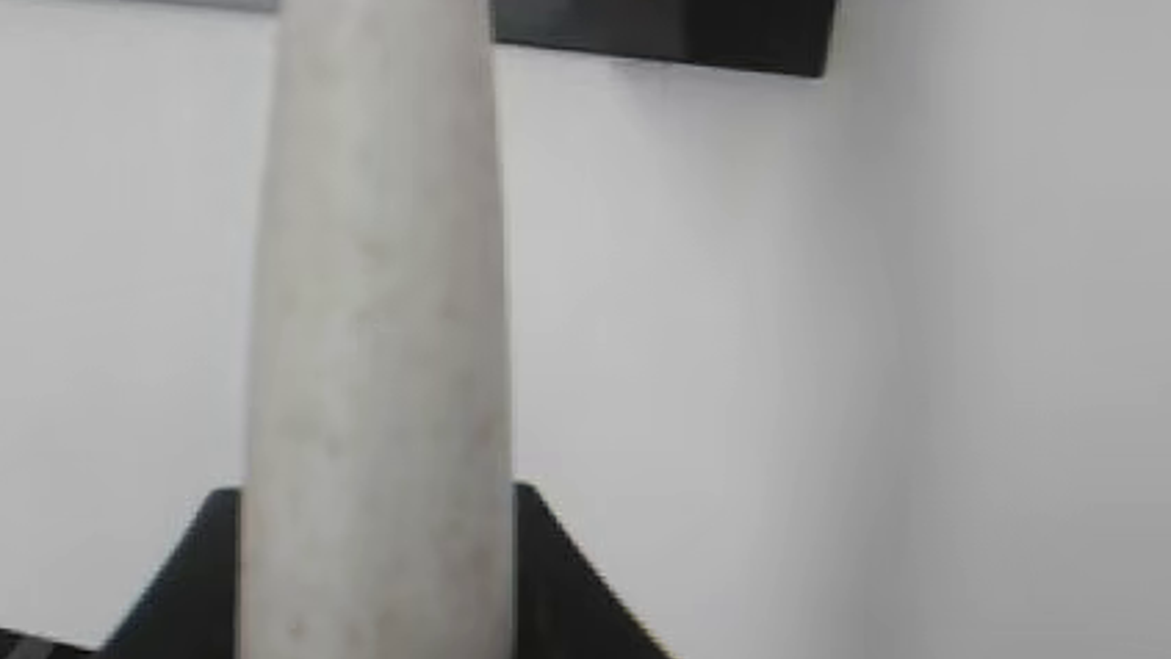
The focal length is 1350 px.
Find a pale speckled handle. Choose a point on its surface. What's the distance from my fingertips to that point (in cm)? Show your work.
Where the fingertips would meet: pixel (377, 596), depth ≈ 12.1 cm
Pale speckled handle: pixel (375, 605), depth ≈ 8.5 cm
Forward = object depth − fingertip depth = 8.5 − 12.1 = -3.6 cm
Right of the fingertips ≈ 0.0 cm
Down from the fingertips ≈ -0.7 cm
Total distance = √(forward² + right² + down²) = √((-3.6)² + 0.0² + (-0.7)²) = 3.7 cm
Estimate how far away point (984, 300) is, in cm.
29.0
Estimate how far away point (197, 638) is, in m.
0.091
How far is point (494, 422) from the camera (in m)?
0.091
